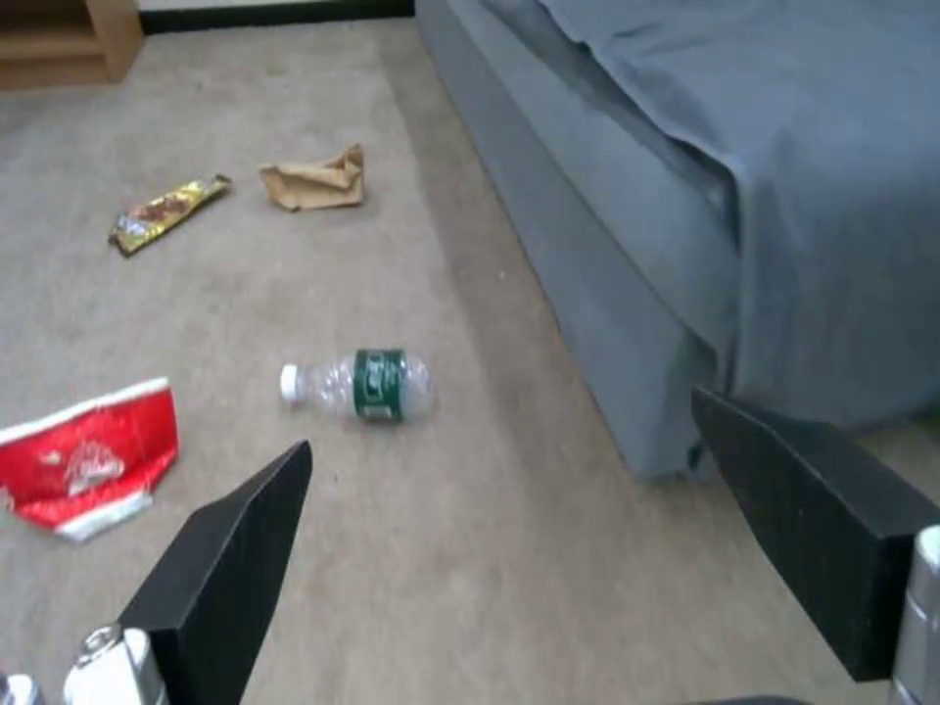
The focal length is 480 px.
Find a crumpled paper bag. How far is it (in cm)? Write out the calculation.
Position in the image: (316, 178)
Opposite edges: (269, 195), (363, 173)
Size in the image = √((363 − 269)² + (195 − 173)²) = 97 px
Physical size ≈ 16.7 cm
Depth = focal length × physical size ÷ size in the image = 480 × 16.7 ÷ 97 = 82.6 cm
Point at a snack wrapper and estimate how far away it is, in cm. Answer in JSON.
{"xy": [166, 211], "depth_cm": 81.5}
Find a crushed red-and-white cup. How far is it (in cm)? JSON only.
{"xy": [88, 461], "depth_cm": 46.9}
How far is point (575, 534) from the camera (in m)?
0.490
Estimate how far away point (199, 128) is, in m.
1.038
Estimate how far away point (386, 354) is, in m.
0.547
